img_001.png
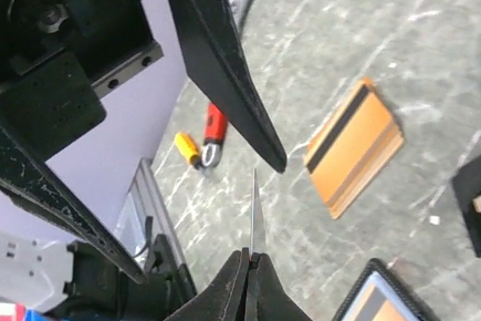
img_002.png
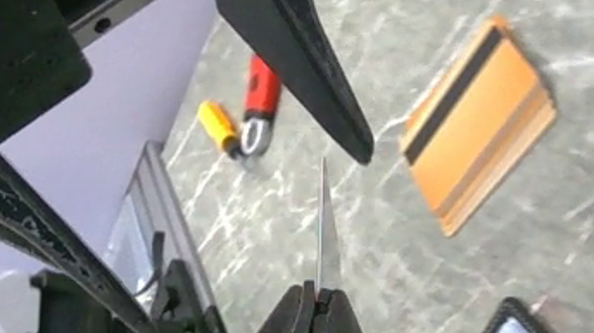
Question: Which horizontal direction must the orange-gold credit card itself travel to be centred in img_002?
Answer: Left.

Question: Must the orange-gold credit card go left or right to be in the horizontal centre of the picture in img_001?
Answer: Left.

